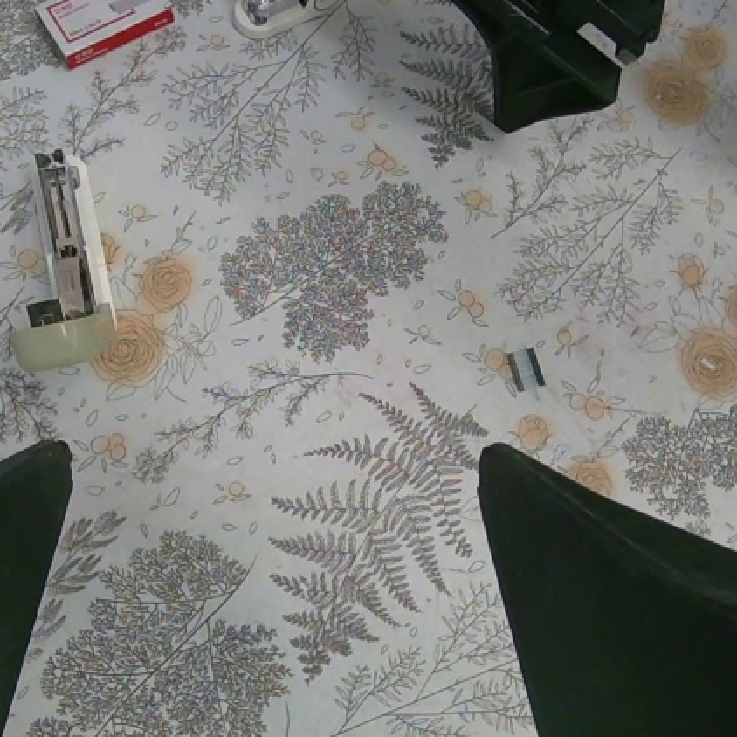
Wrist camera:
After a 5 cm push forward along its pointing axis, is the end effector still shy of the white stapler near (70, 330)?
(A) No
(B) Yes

B

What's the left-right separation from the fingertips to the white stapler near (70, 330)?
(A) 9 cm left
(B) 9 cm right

A

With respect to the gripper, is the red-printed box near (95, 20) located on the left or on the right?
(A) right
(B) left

B

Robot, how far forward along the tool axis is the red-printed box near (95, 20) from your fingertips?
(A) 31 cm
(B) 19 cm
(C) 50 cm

A

